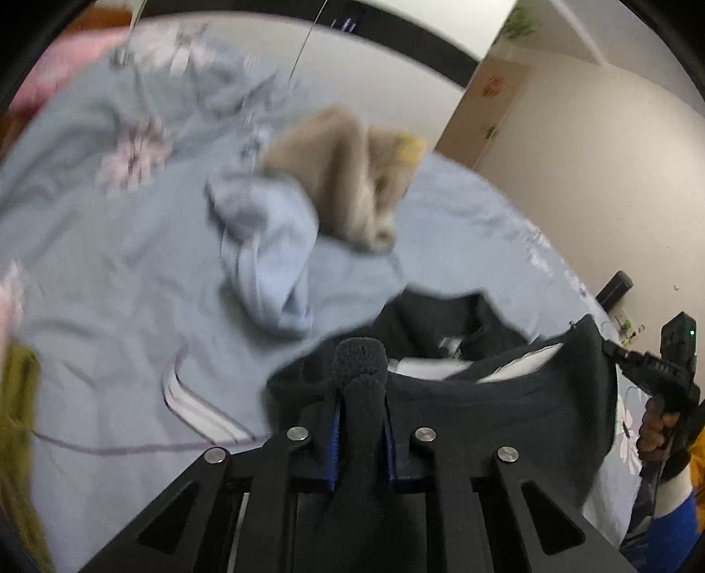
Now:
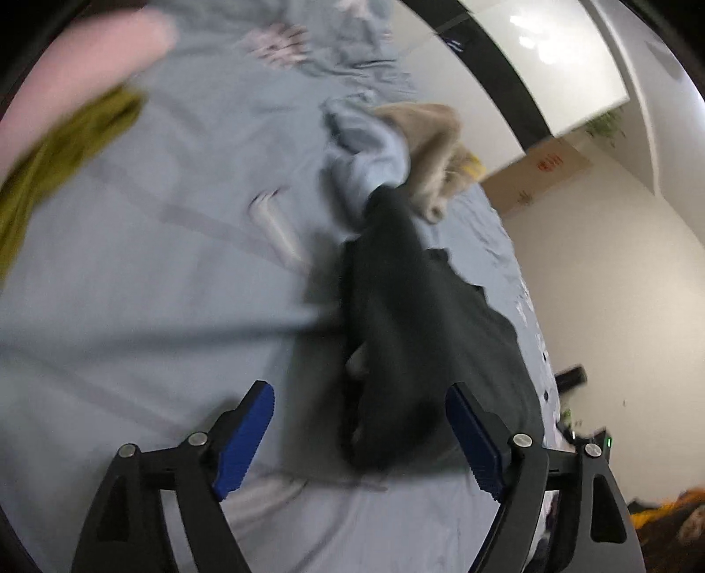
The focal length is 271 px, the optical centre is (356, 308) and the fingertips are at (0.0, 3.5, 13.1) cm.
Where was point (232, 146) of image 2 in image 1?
[123, 326]
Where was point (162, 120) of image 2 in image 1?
[56, 349]
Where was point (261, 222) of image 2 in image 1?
[177, 406]
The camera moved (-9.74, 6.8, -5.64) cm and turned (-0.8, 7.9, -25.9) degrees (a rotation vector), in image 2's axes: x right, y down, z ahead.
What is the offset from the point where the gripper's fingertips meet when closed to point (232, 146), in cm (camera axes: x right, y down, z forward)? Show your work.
In image 1: (123, 326)
Lens distortion: too large to triangulate
Depth by eye ≈ 19.6 cm
Right of the camera ≈ -11.3 cm
Down from the camera ≈ -14.7 cm
Offset = (right, down, depth) - fingertips = (-11.3, -14.7, 19.6) - (0.0, 3.5, 13.1) = (-11.3, -18.2, 6.5) cm
Between the fingers? no
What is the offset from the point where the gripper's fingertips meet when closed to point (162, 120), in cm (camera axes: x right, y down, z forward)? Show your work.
In image 1: (56, 349)
Lens distortion: too large to triangulate
Depth by eye ≈ 14.3 cm
Right of the camera ≈ -16.6 cm
Down from the camera ≈ -16.0 cm
Offset = (right, down, depth) - fingertips = (-16.6, -16.0, 14.3) - (0.0, 3.5, 13.1) = (-16.6, -19.5, 1.2) cm
Between the fingers? no
